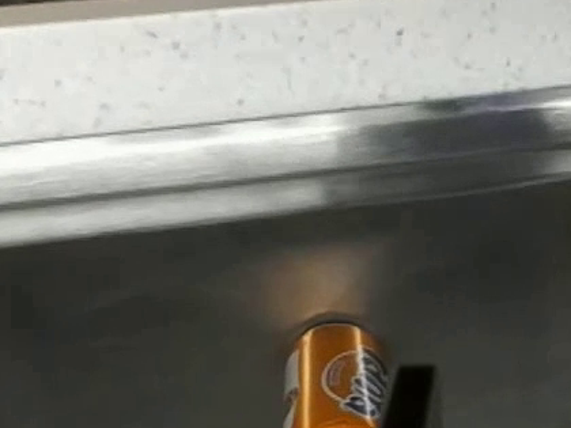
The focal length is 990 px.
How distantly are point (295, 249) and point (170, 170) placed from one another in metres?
0.166

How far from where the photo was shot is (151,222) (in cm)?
39.5

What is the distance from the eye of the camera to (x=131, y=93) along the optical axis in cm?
37.6

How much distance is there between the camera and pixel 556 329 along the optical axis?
1.797 ft

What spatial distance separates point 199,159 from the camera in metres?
0.380

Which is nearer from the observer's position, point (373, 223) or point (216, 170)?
point (216, 170)

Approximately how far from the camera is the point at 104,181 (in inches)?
15.12

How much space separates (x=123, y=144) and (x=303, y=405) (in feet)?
0.579

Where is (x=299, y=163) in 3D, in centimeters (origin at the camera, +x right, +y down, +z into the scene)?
(0.6, -1.8, 37.9)

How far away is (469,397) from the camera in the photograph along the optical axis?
1.873ft

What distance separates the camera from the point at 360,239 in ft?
1.749

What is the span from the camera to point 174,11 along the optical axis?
0.366 metres

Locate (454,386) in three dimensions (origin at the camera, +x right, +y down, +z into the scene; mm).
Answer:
(97, 100, 569)

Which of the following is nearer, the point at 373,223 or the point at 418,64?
the point at 418,64

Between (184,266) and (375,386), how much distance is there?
120 mm

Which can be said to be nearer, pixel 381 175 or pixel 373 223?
pixel 381 175

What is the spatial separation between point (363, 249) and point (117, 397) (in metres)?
0.160

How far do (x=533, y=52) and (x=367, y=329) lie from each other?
0.235 meters

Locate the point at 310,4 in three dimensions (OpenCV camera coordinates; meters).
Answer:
(0.010, -0.073, 0.360)

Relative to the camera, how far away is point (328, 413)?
18.79 inches

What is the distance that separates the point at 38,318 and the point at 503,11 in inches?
12.27
